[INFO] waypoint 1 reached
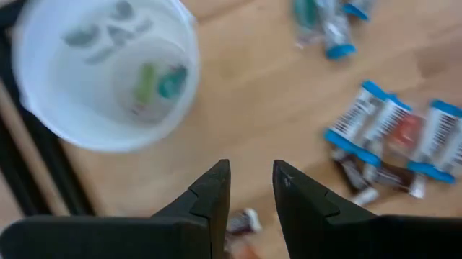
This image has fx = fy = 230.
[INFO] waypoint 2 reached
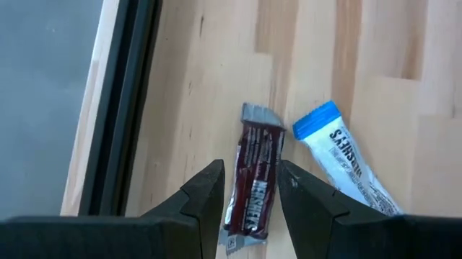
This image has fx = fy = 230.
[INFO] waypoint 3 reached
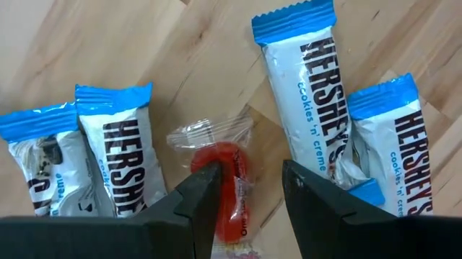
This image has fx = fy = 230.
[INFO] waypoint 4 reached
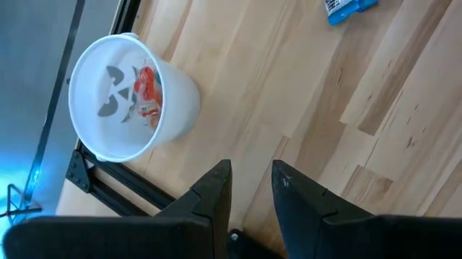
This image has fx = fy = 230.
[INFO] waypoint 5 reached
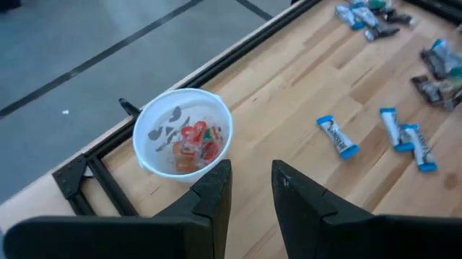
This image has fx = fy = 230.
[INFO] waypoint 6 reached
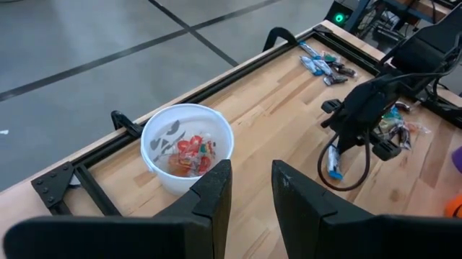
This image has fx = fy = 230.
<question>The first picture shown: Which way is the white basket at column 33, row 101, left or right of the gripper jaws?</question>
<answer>left</answer>
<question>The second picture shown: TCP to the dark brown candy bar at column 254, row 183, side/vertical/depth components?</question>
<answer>3 mm to the right, 22 mm down, 26 mm forward</answer>
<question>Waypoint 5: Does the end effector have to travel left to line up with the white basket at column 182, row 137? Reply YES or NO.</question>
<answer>YES</answer>
